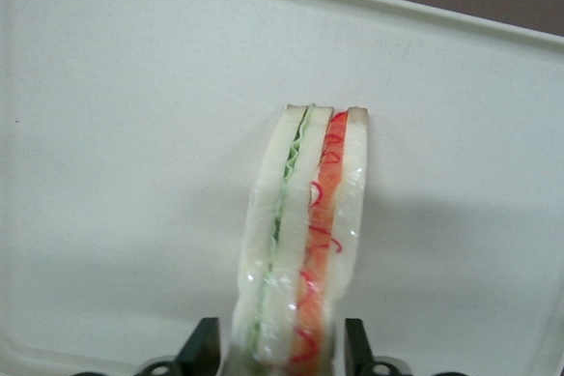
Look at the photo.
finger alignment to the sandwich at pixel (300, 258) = 8 mm to the right, 39 mm up
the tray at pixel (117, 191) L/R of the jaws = left
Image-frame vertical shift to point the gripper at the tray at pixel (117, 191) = up
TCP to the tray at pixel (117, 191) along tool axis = 69 mm
